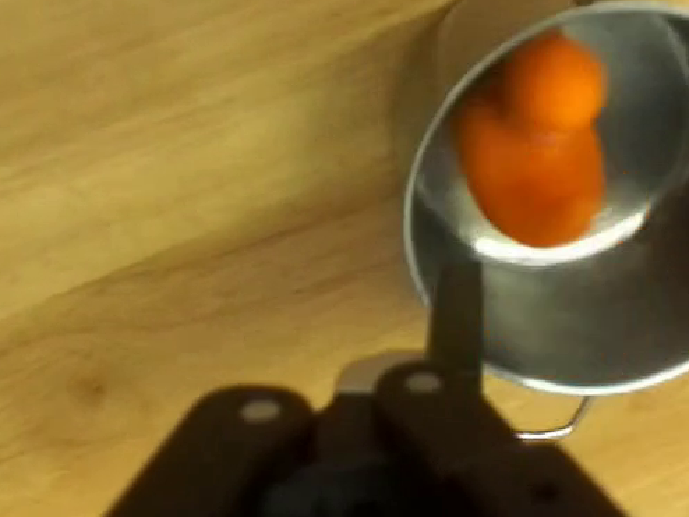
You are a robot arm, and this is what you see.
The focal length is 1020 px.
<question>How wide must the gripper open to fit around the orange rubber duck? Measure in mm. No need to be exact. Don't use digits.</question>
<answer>thirty-six millimetres</answer>
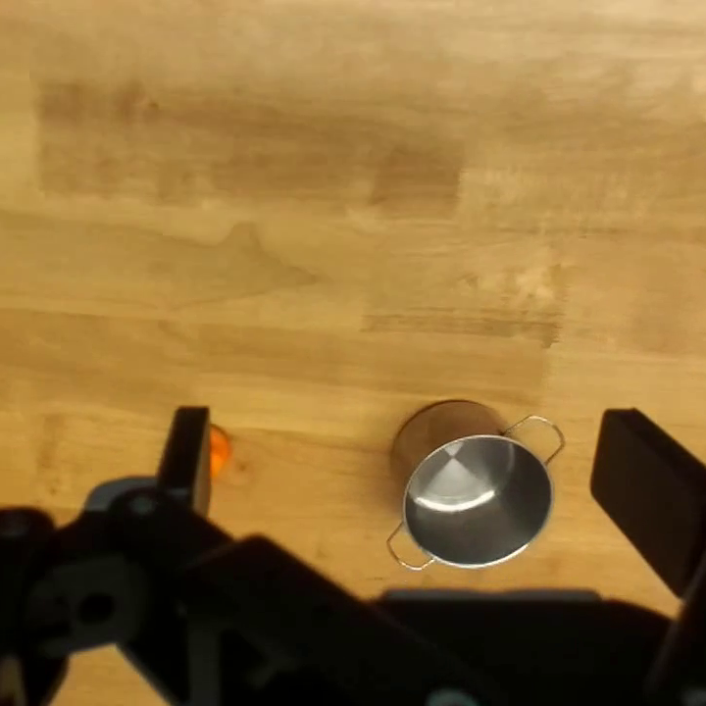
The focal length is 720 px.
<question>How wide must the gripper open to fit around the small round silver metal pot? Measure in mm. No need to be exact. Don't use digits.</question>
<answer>ninety-eight millimetres</answer>
